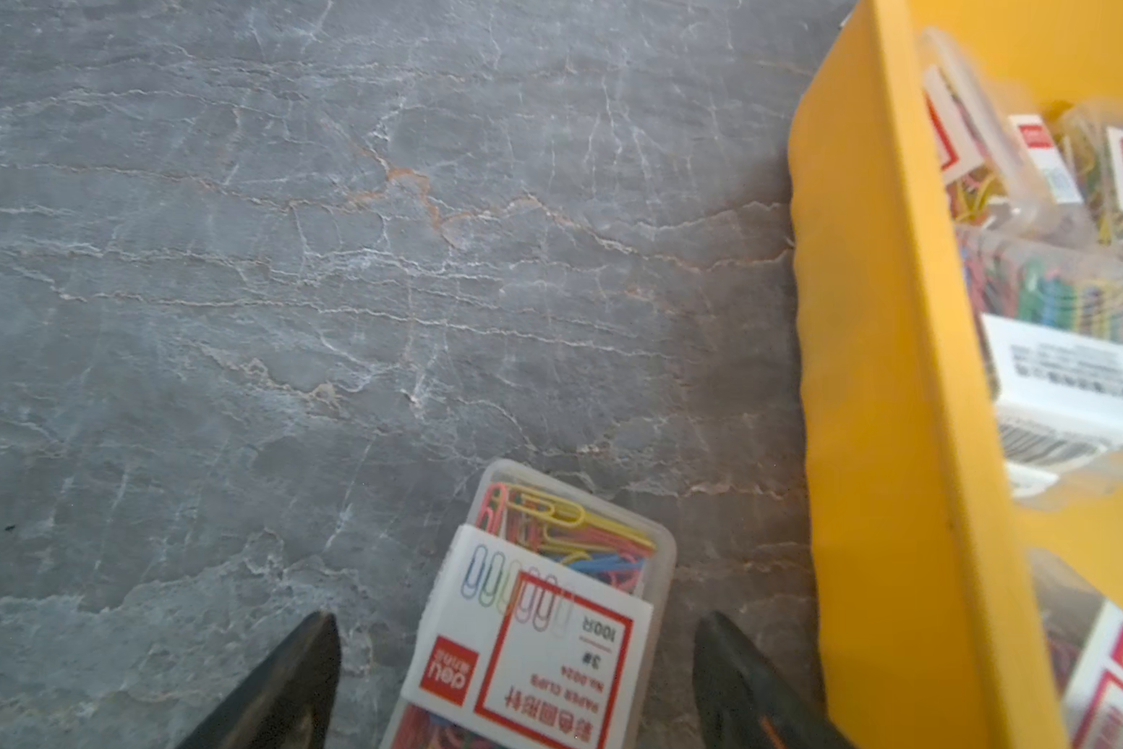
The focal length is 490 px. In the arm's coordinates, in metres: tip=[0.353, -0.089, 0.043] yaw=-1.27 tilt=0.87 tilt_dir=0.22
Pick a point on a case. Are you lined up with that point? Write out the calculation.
Case: pixel (531, 635)
Going straight down, the gripper lands at: (511, 621)
Error right in the picture ~ 0.004 m
Error up in the picture ~ -0.002 m
Picture right, in the arm's axes = (cos(yaw), sin(yaw)) = (cos(-1.27), sin(-1.27)) = (0.296, -0.955)
Picture up, in the arm's axes = (-sin(yaw), cos(yaw)) = (0.955, 0.296)
Move = error right * picture right + error up * picture up = 0.004 * (0.296, -0.955) + (-0.002) * (0.955, 0.296) = (-0.001, -0.004) m
Goal = tip + move = (0.353, -0.089) + (-0.001, -0.004) = (0.352, -0.093) m
Distance to move = sqrt((-0.001)**2 + (-0.004)**2) = 0.004 m
Lined up (within 0.02 m)? 0.004 < 0.02, so yes
